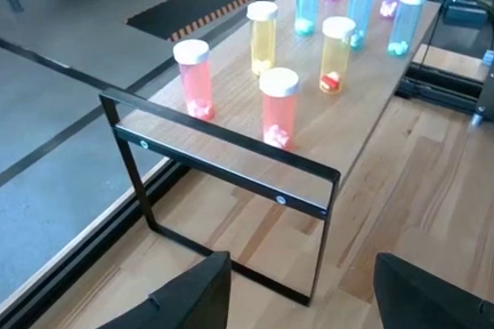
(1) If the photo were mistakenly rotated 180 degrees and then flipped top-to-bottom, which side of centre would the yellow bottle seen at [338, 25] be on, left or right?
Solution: Left.
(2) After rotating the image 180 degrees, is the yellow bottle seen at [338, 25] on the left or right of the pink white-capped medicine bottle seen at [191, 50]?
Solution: Left.
